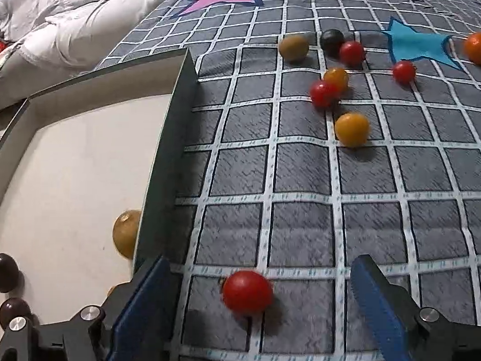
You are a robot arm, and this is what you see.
(1) Is the width of the red tomato seen at (247, 292) under 5.6 centimetres? Return JSON.
Solution: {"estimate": true}
(2) Which horizontal direction in the frame leads the orange seen at (479, 48) to the red tomato seen at (247, 292)? Return JSON.
Solution: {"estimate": "left"}
(3) If the orange seen at (479, 48) stays put, which way does the tray seen at (176, 127) go to reach it, right or left? Return JSON.
Solution: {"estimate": "right"}
(4) Is the orange seen at (479, 48) positioned nearer to the camera than the red tomato seen at (247, 292), or farther away from it? Answer with closer or farther. Return JSON.
Solution: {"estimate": "farther"}
(5) Which horizontal direction does the orange seen at (479, 48) take toward the checked cloth seen at (392, 168) in this image, right or left? Return JSON.
Solution: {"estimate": "left"}
(6) quick one: in the image, would the orange seen at (479, 48) go down or up to get to the red tomato seen at (247, 292)? Return JSON.
Solution: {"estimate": "down"}
